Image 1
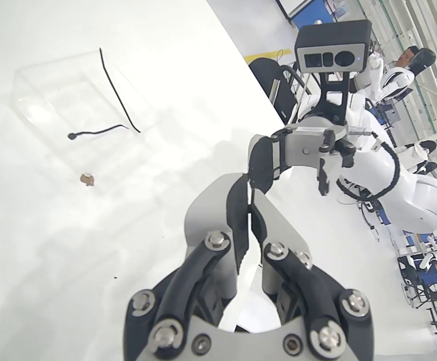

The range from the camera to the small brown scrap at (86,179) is 9 inches.
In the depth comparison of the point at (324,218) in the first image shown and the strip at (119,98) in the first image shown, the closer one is the strip at (119,98) in the first image shown.
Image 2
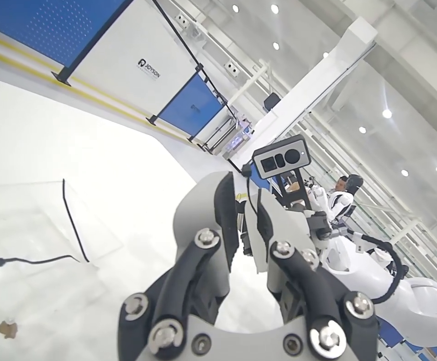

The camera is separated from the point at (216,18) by 215 inches.
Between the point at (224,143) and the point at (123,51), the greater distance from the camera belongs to the point at (224,143).
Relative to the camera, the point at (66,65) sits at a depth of 83 inches.
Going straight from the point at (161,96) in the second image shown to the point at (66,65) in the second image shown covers 51 inches.
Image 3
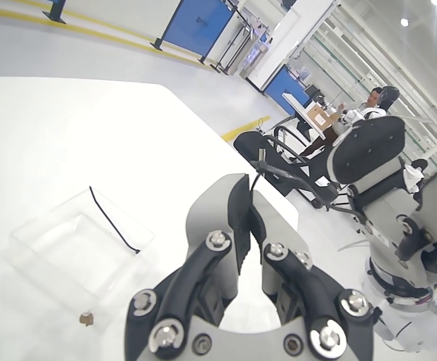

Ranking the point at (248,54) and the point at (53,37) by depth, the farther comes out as the point at (248,54).
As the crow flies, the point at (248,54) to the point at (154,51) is 102 inches.
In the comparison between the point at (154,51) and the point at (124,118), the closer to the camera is the point at (124,118).
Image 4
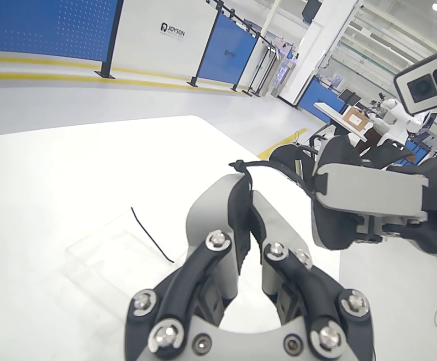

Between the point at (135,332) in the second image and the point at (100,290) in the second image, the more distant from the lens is the point at (100,290) in the second image.
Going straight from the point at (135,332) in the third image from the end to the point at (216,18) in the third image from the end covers 265 inches.
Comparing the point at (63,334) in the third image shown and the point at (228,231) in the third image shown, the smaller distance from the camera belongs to the point at (228,231) in the third image shown.
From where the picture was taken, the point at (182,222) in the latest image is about 15 inches away.
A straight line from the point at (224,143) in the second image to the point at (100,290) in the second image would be 214 inches long.
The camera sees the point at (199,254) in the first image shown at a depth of 3 inches.
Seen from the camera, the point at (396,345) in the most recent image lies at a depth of 49 inches.
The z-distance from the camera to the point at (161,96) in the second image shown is 129 inches.
